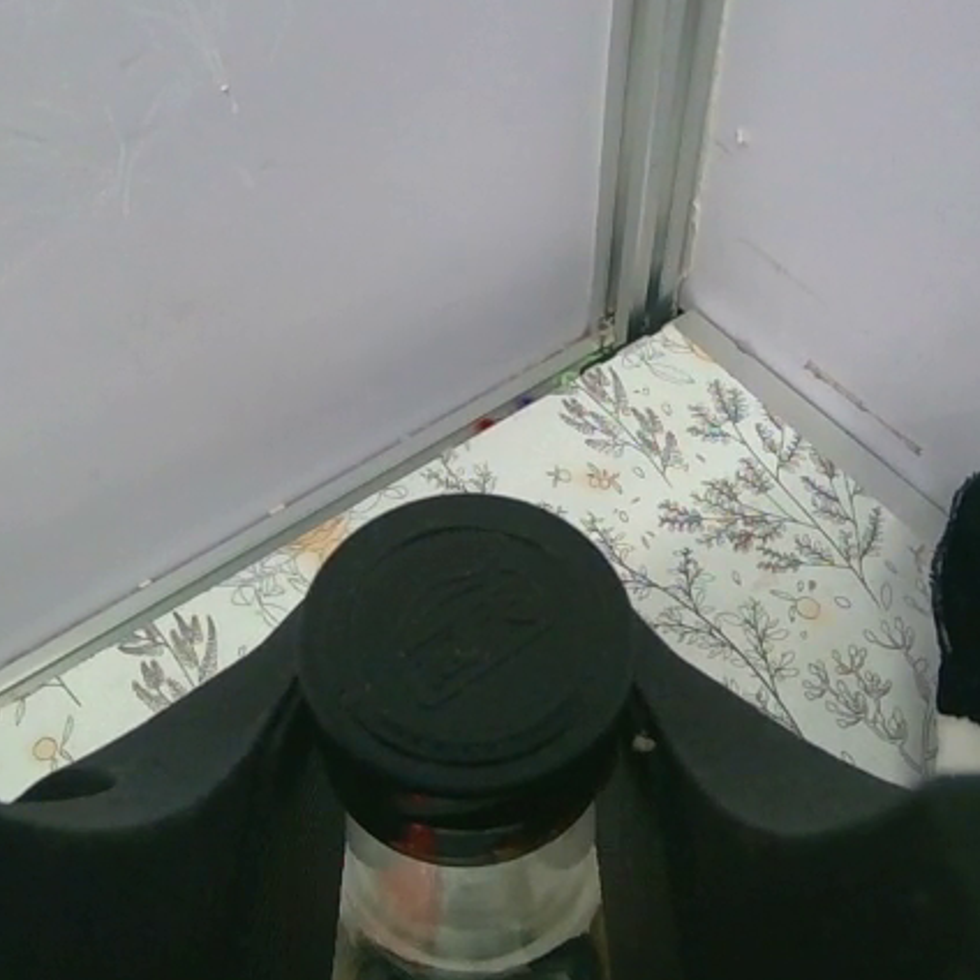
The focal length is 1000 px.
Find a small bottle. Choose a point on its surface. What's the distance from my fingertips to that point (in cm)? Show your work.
Where the fingertips would meet: at (475, 596), depth ≈ 14.9 cm
Small bottle: at (468, 622), depth ≈ 9.9 cm
Ahead = object depth − fingertip depth = 9.9 − 14.9 = -5.0 cm
Right of the fingertips ≈ 0.0 cm
Down from the fingertips ≈ -0.4 cm
Straight-line distance = √(ahead² + right² + down²) = √((-5.0)² + 0.0² + (-0.4)²) = 5.0 cm
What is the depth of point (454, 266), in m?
0.412
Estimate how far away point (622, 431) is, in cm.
42.3
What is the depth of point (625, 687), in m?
0.096
